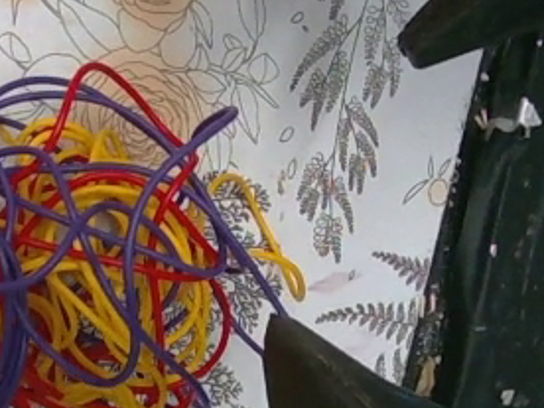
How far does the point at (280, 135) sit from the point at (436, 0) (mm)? About 91 millimetres.
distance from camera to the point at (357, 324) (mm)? About 252 millimetres.
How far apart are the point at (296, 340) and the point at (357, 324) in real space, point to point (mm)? About 123 millimetres.
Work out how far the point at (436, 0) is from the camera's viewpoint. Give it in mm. About 150 millimetres.
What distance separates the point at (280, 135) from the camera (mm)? About 236 millimetres.
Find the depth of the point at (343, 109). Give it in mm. About 246 millimetres.
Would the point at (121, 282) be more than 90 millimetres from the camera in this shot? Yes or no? Yes.
